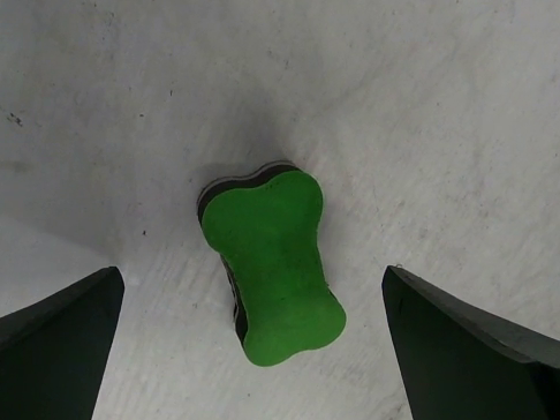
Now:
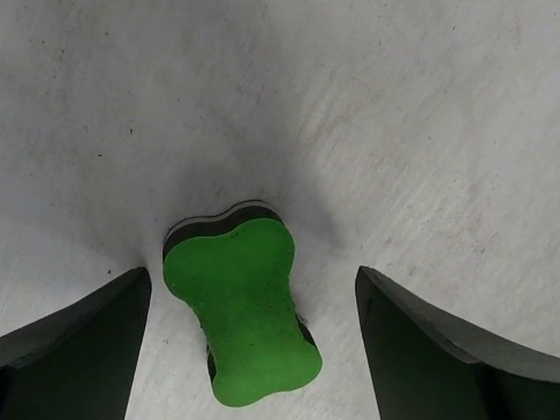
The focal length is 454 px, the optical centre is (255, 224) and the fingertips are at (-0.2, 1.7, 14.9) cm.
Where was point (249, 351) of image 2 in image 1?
[279, 305]
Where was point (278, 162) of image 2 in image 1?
[303, 124]
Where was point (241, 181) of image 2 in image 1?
[269, 142]
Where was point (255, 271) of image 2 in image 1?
[286, 223]
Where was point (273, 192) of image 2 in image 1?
[299, 153]
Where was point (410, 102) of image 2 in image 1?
[420, 69]
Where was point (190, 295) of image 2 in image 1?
[227, 248]
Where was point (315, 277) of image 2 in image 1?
[335, 239]
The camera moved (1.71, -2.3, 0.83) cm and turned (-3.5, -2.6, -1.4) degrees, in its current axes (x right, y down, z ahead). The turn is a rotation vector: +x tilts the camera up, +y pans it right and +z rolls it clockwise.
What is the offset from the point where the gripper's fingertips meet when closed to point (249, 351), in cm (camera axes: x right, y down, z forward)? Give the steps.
Match in image 1: (279, 305)
Lens distortion: small
With the camera's turn undone = (279, 305) rotated by (3.5, 2.6, 1.4) degrees = (298, 278)
Shift in y = 278 - 351 = -73 px
Pixels from centre = 278 - 224 = 54 px
Depth = (focal length * move down - pixels from centre * move ahead) / shift = (454 * (-2.3) - 54 * 0.83) / (-73) = (-1044.2 - 44.82) / (-73) = -1089.02 / (-73) = 14.9 cm
Right of the camera = (x - centre x) * depth / focal length = (249 - 255) * 14.9 / 454 = -0.2 cm
Down from the camera = (y - centre y) * depth / focal length = (351 - 224) * 14.9 / 454 = 4.2 cm
From the fingertips = (right, down, depth) - fingertips = (-0.2, 4.2, 14.9) - (-0.2, 1.7, 14.9) = (0.0, 2.5, 0.0) cm
Between the fingers? maybe
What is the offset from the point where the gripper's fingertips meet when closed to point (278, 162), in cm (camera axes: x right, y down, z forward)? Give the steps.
Match in image 1: (303, 124)
Lens distortion: small
With the camera's turn undone = (303, 124) rotated by (3.5, 2.6, 1.4) degrees = (328, 95)
Shift in y = 95 - 162 = -67 px
Pixels from centre = 95 - 224 = -129 px
Depth = (focal length * move down - pixels from centre * move ahead) / shift = (454 * (-2.3) - (-129) * 0.83) / (-67) = (-1044.2 - (-107.07)) / (-67) = -937.13 / (-67) = 14.0 cm
Right of the camera = (x - centre x) * depth / focal length = (278 - 255) * 14.0 / 454 = 0.7 cm
Down from the camera = (y - centre y) * depth / focal length = (162 - 224) * 14.0 / 454 = -1.9 cm
From the fingertips = (right, down, depth) - fingertips = (0.7, -1.9, 14.0) - (-0.2, 1.7, 14.9) = (0.9, -3.6, -0.9) cm
Between the fingers? no
